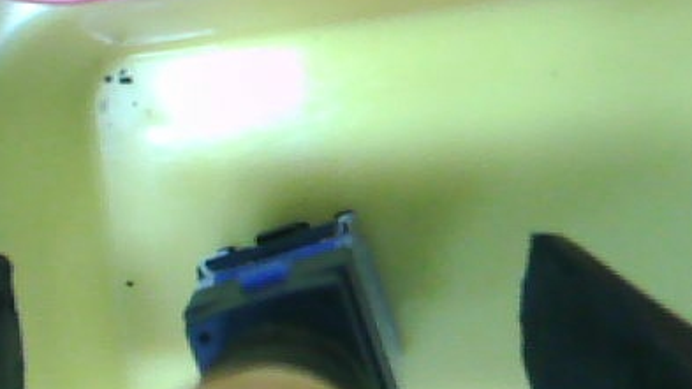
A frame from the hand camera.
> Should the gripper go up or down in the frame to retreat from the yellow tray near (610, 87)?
Down.
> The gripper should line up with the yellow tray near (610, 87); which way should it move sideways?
Right.
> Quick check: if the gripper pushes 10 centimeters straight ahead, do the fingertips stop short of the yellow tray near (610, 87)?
No.
